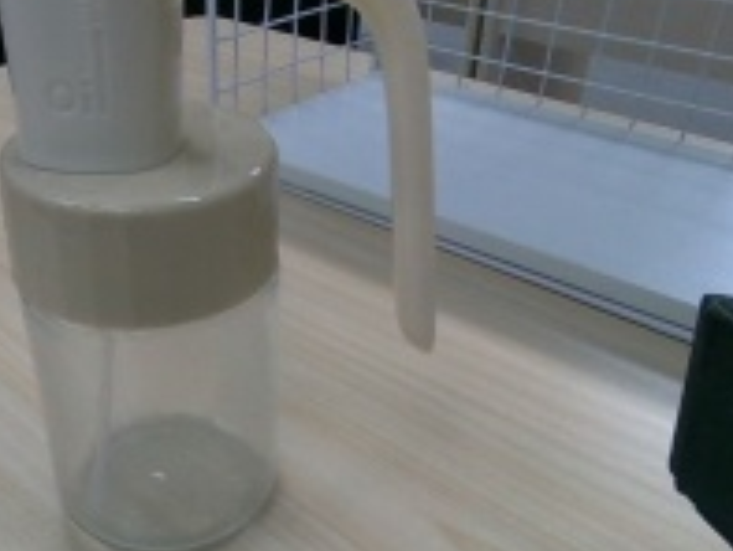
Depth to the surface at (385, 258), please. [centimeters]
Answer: 34.3
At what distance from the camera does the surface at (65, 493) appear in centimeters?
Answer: 20.3
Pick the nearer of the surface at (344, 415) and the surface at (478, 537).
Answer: surface at (478, 537)
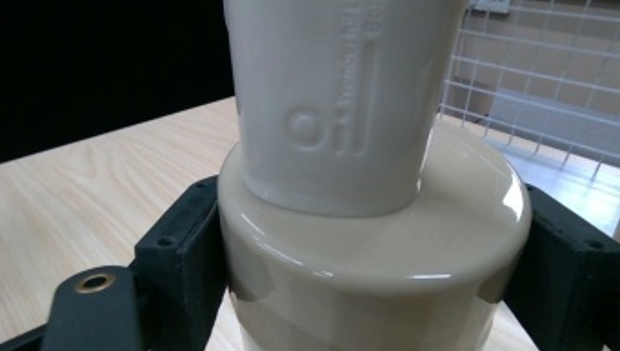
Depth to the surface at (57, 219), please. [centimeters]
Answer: 30.3
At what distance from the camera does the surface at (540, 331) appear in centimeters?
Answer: 7.2
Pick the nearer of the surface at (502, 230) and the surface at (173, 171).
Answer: surface at (502, 230)
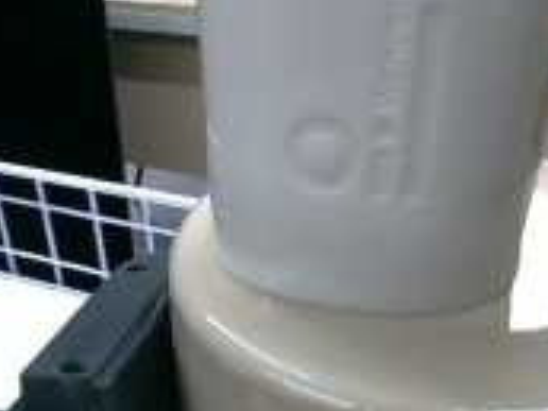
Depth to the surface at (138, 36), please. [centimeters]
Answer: 167.6
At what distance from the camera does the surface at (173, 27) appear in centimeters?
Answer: 161.9
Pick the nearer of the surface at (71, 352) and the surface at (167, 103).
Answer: surface at (71, 352)
